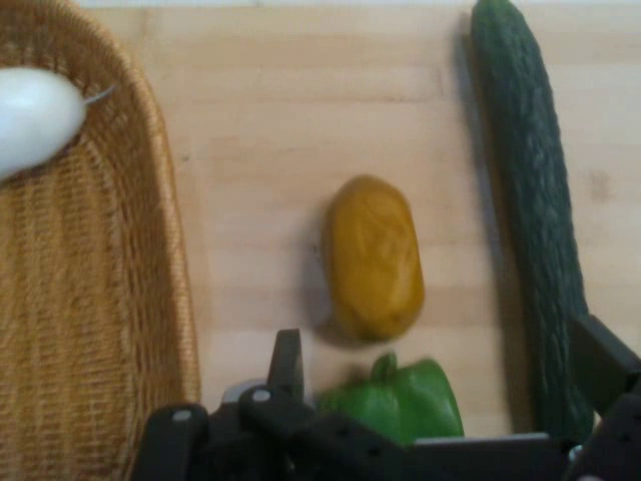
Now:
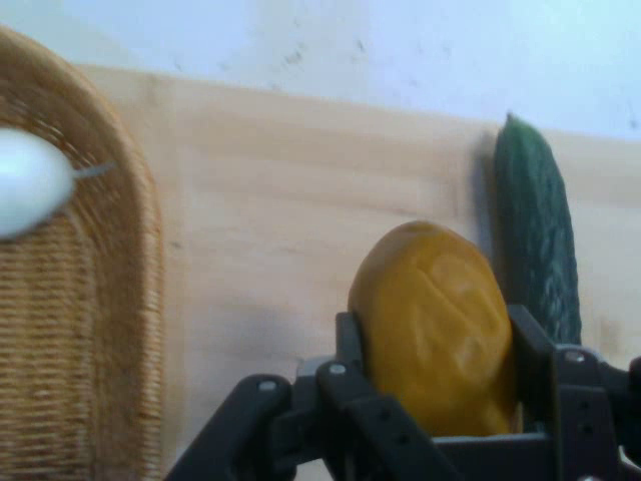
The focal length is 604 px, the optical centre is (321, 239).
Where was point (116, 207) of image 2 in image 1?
[124, 127]
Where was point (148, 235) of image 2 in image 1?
[152, 138]
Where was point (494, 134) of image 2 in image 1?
[469, 11]
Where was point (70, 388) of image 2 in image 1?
[112, 292]
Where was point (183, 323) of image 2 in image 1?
[202, 226]
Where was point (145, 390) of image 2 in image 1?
[171, 269]
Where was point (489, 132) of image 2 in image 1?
[465, 11]
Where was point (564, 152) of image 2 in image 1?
[541, 20]
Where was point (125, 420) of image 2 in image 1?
[162, 309]
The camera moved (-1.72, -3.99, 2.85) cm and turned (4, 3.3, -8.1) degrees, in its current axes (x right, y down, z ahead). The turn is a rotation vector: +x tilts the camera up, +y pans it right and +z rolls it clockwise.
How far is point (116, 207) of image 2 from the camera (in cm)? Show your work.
In image 1: (124, 127)
Lens distortion: small
Corrected for the turn = (124, 127) rotated by (-4, -3.3, 8.1) degrees = (103, 139)
Shift in y = 139 - 207 = -68 px
Pixels from centre = 139 - 239 = -100 px
Depth = (focal length · move down - pixels from centre · move ahead) / shift = (604 · (-3.99) - (-100) · 2.85) / (-68) = (-2409.96 - (-285)) / (-68) = -2124.96 / (-68) = 31.2 cm
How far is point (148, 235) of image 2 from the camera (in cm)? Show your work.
In image 1: (152, 138)
Lens distortion: small
Corrected for the turn = (152, 138) rotated by (-4, -3.3, 8.1) degrees = (129, 154)
Shift in y = 154 - 235 = -81 px
Pixels from centre = 154 - 239 = -85 px
Depth = (focal length · move down - pixels from centre · move ahead) / shift = (604 · (-3.99) - (-85) · 2.85) / (-81) = (-2409.96 - (-242.25)) / (-81) = -2167.71 / (-81) = 26.8 cm
